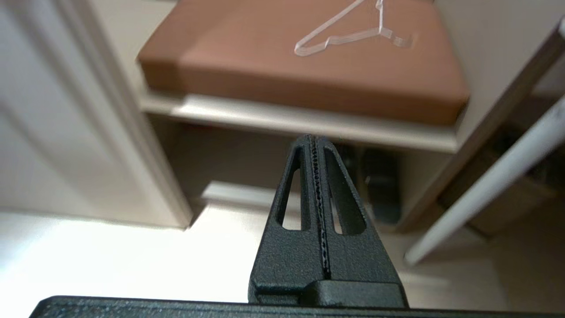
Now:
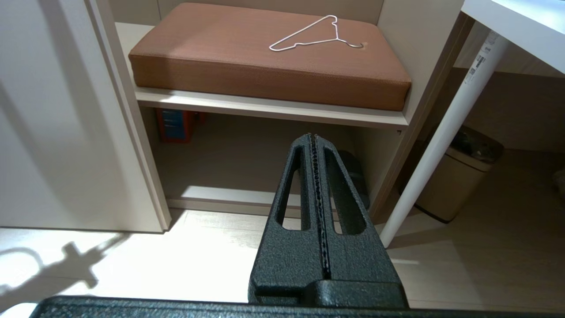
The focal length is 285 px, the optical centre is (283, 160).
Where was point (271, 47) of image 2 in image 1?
[298, 44]
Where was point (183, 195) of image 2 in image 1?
[204, 193]
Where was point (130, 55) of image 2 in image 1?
[138, 59]
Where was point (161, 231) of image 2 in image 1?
[183, 226]
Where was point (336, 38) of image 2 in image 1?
[379, 27]
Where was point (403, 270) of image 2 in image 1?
[432, 287]
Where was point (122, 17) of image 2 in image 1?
out of view
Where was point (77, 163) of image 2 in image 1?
[94, 171]
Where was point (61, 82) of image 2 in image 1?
[63, 102]
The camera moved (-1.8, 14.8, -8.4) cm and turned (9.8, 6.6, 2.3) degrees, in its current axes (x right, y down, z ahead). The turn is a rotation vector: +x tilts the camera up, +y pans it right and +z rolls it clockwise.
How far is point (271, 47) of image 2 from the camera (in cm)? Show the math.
Match in image 1: (298, 44)
Lens distortion: small
Without the rotation = (298, 44) rotated by (-9.8, -6.6, -2.3) degrees = (262, 98)
Parallax in y = 98 - 47 = 51 px
Pixels from centre = 98 - 160 = -62 px
Depth = (focal length * move down - pixels from centre * move ahead) / parallax = (285 * 14.8 - (-62) * (-8.4)) / 51 = (4218 - 520.8) / 51 = 3697.2 / 51 = 72.5 cm
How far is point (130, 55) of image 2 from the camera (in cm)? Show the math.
Match in image 1: (138, 59)
Lens distortion: small
Without the rotation = (138, 59) rotated by (-9.8, -6.6, -2.3) degrees = (98, 113)
Parallax in y = 113 - 55 = 58 px
Pixels from centre = 113 - 160 = -47 px
Depth = (focal length * move down - pixels from centre * move ahead) / parallax = (285 * 14.8 - (-47) * (-8.4)) / 58 = (4218 - 394.8) / 58 = 3823.2 / 58 = 65.9 cm
